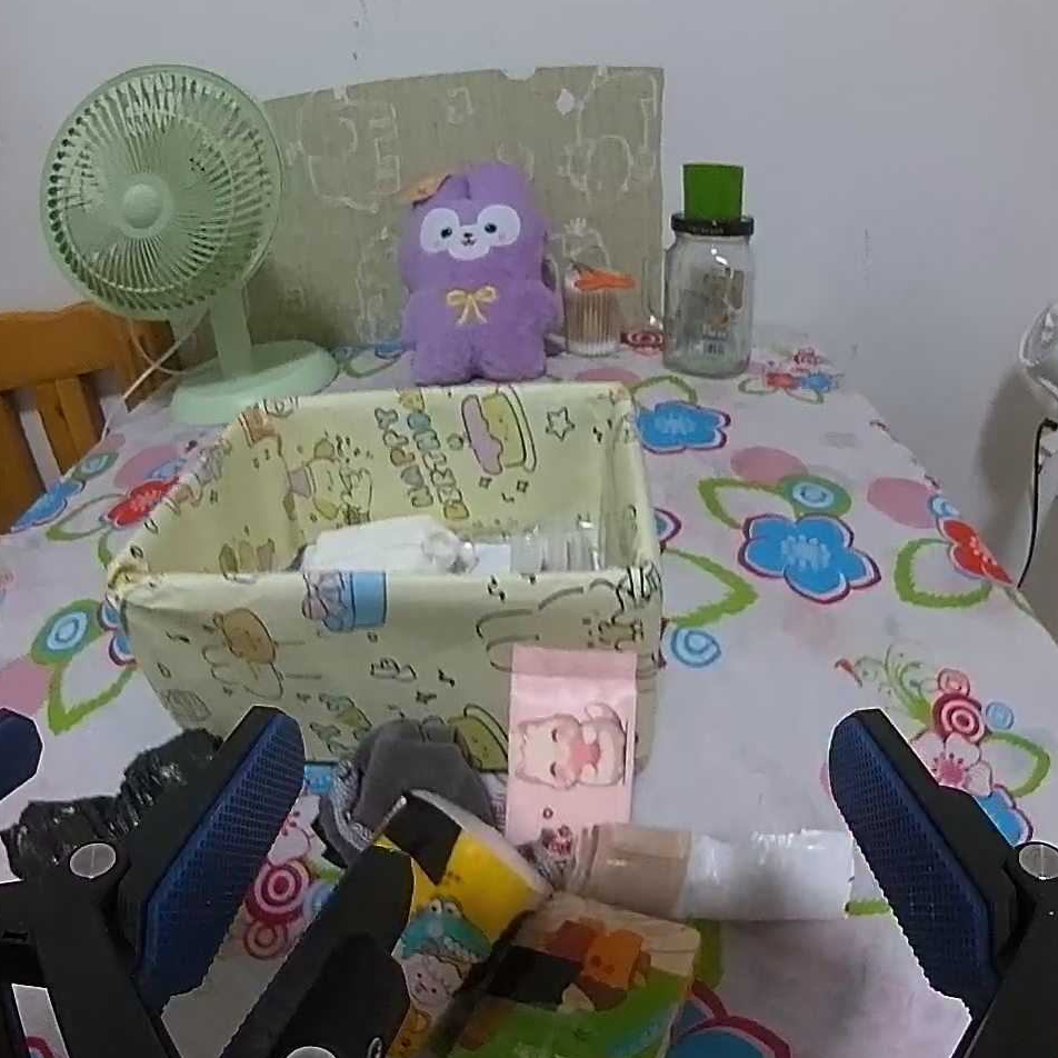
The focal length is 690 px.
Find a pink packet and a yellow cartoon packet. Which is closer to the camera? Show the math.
Pink packet: pixel (577, 732), depth: about 21.1 cm
Yellow cartoon packet: pixel (460, 888), depth: about 16.7 cm
Compare the depths: 16.7 < 21.1
Closer: yellow cartoon packet
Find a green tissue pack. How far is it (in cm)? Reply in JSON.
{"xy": [582, 1021], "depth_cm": 15.3}
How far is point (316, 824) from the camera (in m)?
0.214
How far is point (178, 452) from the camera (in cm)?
51.9
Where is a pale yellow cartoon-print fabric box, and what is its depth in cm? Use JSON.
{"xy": [305, 644], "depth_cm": 21.4}
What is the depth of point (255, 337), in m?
0.708
